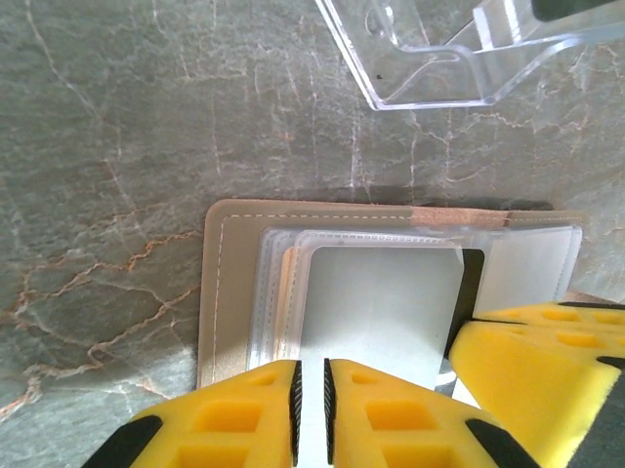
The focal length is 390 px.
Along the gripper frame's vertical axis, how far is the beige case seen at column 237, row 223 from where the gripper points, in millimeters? You'd move 34 millimeters up.
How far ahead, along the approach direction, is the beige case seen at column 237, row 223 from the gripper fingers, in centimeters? 1.5 centimeters.
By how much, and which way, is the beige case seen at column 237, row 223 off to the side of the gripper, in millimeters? It comes to 18 millimeters to the left.
